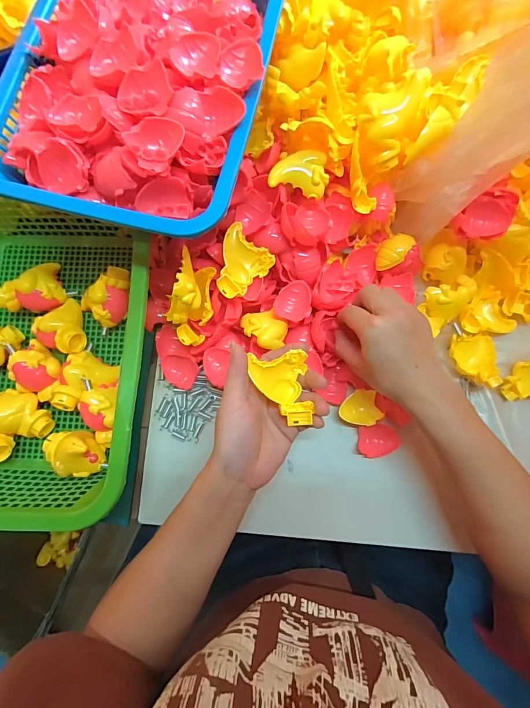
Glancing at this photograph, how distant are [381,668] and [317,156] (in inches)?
17.16

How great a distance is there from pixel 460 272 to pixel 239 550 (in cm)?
40.4

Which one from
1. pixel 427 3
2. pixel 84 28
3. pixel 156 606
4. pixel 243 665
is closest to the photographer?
pixel 243 665

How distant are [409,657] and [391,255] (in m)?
0.356

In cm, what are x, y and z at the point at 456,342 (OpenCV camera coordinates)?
(21.3, -1.3, 38.5)

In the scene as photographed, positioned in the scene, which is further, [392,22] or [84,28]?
[392,22]

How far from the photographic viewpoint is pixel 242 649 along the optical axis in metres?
0.259

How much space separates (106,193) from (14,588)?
108.7cm

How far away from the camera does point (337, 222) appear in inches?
14.44

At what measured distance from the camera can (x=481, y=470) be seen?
0.298 metres

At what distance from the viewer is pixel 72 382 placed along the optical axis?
36.9cm

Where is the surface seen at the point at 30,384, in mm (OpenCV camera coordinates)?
(-256, 34, 379)

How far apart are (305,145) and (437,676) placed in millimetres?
475

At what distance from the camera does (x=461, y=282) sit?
38.9 cm

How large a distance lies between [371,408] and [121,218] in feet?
1.014

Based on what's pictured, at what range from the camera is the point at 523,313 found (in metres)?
0.400

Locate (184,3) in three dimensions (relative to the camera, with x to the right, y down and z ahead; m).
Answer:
(-0.078, -0.336, 0.333)

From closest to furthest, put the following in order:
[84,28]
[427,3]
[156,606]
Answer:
[156,606] → [84,28] → [427,3]

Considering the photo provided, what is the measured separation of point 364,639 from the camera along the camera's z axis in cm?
27.7

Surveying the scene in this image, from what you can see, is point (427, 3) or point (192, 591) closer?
point (192, 591)

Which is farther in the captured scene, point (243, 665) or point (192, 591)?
point (192, 591)

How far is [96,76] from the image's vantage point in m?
0.285

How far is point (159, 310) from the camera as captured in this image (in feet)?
1.365
